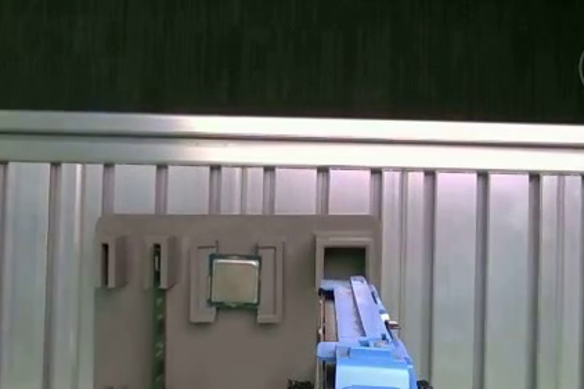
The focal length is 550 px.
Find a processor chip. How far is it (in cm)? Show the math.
Position in the image: (233, 272)
Edge pixels: (234, 256), (234, 306)
Span in the image = 306 − 256 = 50 px
Actual span ≈ 3.5 cm
Distance from the camera = focal length × actual span / span in the image = 550 × 3.5 / 50 = 38.5 cm
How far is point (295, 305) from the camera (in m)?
0.394
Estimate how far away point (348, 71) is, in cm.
122.8
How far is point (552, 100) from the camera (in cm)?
123.8
